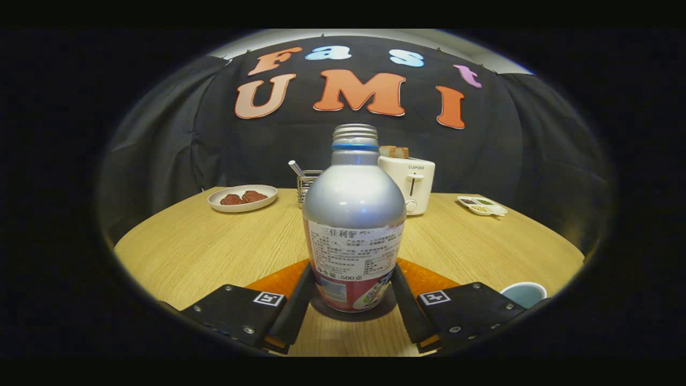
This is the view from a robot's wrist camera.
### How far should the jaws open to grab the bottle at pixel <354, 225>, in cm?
6.3 cm

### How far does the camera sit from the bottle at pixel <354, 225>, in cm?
9.4 cm

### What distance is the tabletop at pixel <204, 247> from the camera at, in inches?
9.1 in

